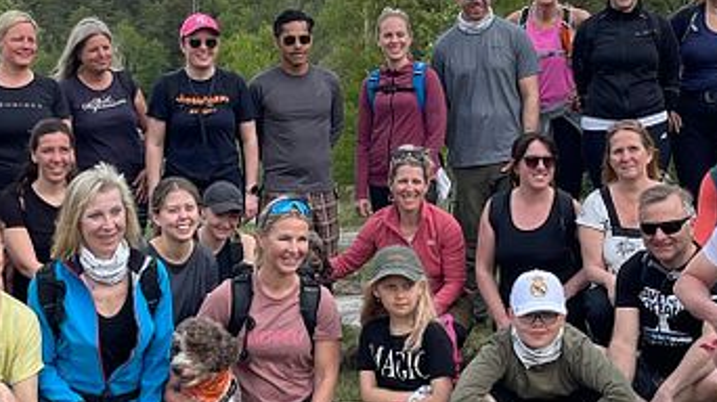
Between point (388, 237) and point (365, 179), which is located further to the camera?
point (365, 179)

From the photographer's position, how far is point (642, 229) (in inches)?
237

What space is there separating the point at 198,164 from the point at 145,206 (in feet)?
1.78

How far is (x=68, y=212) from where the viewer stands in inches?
223

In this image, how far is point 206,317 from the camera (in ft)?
19.7

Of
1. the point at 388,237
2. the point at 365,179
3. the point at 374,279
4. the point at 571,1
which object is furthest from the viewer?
the point at 571,1

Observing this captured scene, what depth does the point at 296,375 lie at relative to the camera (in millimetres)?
6144

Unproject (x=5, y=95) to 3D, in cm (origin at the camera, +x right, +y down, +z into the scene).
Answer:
(-216, -65, 734)

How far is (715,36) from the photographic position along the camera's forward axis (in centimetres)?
815

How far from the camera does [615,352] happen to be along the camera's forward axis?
6133mm

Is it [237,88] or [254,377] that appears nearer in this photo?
[254,377]

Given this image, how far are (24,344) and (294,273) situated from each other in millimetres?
1422

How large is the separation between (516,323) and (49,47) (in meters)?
72.9

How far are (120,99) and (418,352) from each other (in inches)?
116

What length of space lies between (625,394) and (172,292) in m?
2.39

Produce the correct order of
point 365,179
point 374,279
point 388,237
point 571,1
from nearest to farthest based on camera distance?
point 374,279 → point 388,237 → point 365,179 → point 571,1

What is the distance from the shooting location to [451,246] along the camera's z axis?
697 cm

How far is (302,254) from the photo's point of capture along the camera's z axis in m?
6.03

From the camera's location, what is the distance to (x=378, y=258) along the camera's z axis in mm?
6031

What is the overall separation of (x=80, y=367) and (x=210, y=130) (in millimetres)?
2558

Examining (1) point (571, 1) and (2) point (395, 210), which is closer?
(2) point (395, 210)

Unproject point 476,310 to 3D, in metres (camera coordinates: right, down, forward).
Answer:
(0.83, 0.77, 8.32)

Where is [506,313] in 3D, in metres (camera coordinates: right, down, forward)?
(0.84, 0.64, 6.71)
